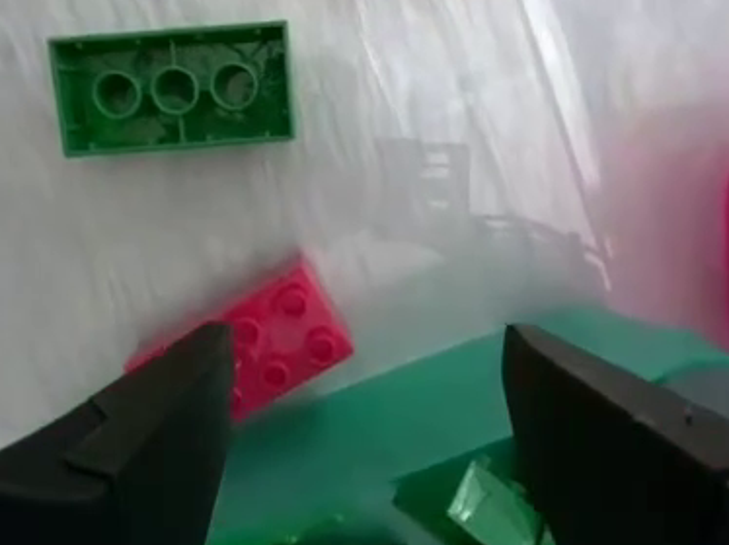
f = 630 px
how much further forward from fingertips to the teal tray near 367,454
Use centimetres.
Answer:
Measured along the approach axis, the fingertips are short of the teal tray near 367,454 by 3.8 cm.
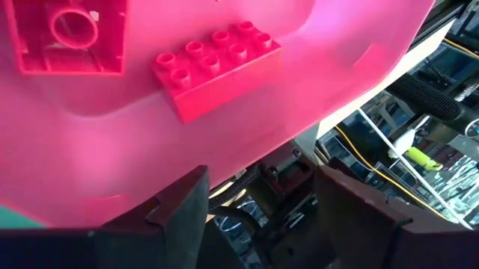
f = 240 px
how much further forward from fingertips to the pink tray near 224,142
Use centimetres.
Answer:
Measured along the approach axis, the fingertips are short of the pink tray near 224,142 by 2.4 cm.
